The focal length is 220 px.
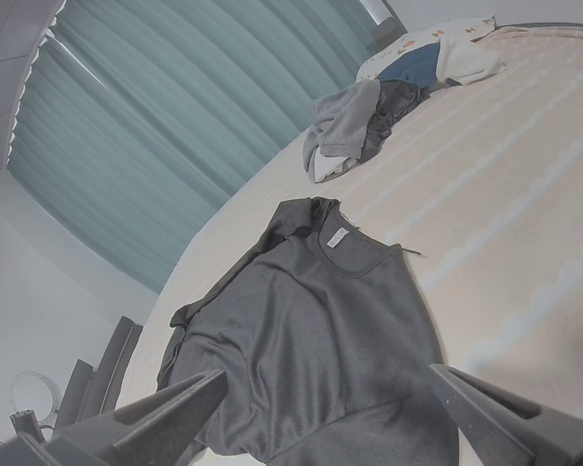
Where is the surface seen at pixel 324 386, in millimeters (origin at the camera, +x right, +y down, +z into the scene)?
(25, 128, 155)

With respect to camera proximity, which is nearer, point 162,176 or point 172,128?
point 172,128

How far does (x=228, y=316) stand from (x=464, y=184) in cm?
40.3

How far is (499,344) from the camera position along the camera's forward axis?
0.088 m

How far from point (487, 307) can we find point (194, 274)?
0.853m

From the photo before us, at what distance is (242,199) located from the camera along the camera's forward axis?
1.074 metres

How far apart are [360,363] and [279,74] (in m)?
1.699

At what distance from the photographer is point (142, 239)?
205.2 centimetres

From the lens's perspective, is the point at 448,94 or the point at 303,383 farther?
the point at 448,94

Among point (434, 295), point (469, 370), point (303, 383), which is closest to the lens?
point (469, 370)

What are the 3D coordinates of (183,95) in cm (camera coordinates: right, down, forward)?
(-79.0, -99.6, 140.3)

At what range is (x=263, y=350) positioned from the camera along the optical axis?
0.244 meters

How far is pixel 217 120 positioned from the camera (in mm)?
1516

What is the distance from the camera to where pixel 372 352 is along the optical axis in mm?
146

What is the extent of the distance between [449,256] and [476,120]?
0.254 metres

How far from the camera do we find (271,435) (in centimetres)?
14.8

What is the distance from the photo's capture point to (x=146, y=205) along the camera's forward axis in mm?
1862

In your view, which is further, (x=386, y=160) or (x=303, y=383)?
(x=386, y=160)

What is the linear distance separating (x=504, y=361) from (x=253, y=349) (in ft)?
0.837

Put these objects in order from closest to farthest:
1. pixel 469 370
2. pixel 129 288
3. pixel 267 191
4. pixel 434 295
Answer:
1. pixel 469 370
2. pixel 434 295
3. pixel 267 191
4. pixel 129 288

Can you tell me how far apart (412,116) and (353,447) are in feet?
1.771

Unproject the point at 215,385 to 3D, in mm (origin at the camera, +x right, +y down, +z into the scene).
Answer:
(-34, 62, 77)

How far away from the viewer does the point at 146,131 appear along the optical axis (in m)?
1.522
